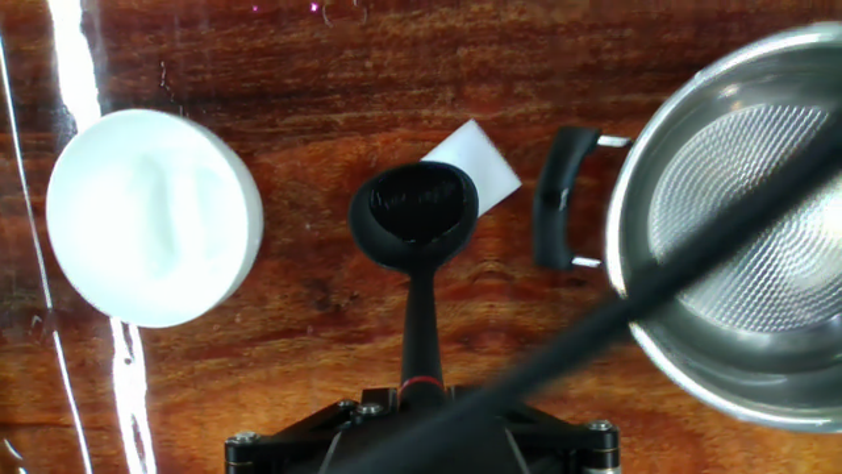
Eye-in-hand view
The breadth of the white bowl is about nineteen centimetres.
Depth-wise, of the white bowl and the handle at <574, 144>, the nearer is the handle.
